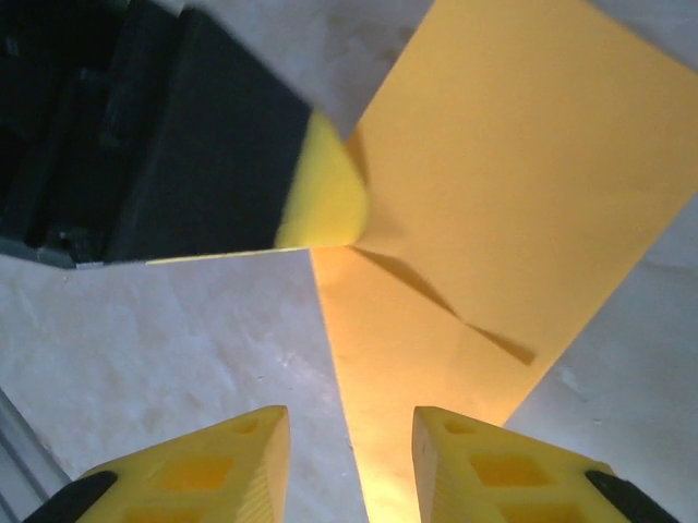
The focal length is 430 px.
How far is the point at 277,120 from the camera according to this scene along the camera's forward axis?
3.89 inches

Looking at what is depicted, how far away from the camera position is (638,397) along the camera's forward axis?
0.135 meters

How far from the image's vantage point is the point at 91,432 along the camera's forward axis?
233 millimetres

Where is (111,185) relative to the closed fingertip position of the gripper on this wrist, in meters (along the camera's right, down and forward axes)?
(-0.053, -0.053, 0.001)

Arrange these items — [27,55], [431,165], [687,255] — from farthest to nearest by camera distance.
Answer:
[431,165], [687,255], [27,55]

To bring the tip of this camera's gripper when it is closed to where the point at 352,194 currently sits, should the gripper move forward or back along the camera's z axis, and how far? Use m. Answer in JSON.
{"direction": "forward", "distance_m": 0.028}

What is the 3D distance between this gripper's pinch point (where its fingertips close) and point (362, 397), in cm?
8.0

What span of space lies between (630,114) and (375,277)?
103mm

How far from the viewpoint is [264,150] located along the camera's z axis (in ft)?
0.321

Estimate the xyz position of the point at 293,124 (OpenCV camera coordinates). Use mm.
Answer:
(-13, -33, 101)

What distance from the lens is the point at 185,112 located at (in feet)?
0.296

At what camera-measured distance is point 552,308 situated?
14.6 cm

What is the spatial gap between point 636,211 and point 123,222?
5.86 inches

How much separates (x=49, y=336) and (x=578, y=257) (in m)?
0.282

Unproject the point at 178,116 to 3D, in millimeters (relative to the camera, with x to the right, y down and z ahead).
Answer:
(-36, -32, 89)

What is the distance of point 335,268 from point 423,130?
6.5 centimetres

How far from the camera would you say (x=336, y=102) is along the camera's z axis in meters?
0.184

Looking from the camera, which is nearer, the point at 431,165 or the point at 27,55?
the point at 27,55

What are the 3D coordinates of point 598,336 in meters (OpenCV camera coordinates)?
(0.082, 0.023, 0.140)

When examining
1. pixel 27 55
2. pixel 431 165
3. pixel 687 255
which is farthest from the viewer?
pixel 431 165

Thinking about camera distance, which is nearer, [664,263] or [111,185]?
[111,185]

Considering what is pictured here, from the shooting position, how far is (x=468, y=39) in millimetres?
162

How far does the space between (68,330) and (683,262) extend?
0.962ft

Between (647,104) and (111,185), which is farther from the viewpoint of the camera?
(647,104)

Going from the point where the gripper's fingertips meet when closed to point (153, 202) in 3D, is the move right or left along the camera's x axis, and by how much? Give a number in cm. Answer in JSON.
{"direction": "left", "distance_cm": 4.1}

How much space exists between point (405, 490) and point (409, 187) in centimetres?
11.6

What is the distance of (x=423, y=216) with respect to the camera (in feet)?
0.541
